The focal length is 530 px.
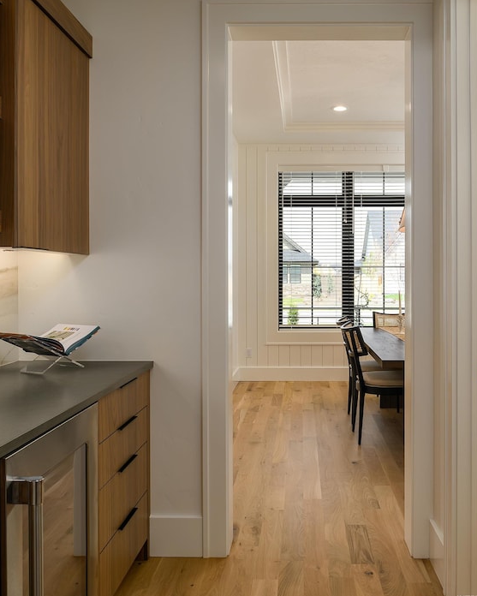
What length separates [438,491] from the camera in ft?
7.38

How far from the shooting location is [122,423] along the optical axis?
207cm

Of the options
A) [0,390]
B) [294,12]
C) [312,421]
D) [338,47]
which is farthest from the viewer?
[312,421]

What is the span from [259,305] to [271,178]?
154 cm

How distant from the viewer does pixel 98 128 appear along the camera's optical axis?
2.43 metres

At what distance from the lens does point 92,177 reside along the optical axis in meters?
2.44

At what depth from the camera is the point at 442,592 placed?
6.94ft

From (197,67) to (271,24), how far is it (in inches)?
15.2

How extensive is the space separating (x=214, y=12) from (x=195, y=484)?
2136 millimetres

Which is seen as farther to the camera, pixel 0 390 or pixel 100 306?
pixel 100 306

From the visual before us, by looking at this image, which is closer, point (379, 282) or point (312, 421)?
point (312, 421)

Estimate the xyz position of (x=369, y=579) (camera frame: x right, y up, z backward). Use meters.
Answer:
(0.54, -1.17, -2.22)

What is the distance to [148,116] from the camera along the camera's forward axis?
2424 mm

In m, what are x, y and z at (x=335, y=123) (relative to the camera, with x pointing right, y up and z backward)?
(1.06, 1.91, -5.76)

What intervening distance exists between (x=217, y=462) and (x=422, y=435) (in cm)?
93

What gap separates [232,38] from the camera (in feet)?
8.24

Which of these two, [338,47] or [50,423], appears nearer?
[50,423]

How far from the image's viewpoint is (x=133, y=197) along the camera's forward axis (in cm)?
244

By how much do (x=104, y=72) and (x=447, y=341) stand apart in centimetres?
191

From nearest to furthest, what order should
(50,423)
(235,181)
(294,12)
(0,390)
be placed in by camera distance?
(50,423) → (0,390) → (294,12) → (235,181)

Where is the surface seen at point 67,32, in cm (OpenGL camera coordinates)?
(-70, 109, -217)

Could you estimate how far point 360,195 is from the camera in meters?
6.40

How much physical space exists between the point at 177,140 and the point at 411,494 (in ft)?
6.27
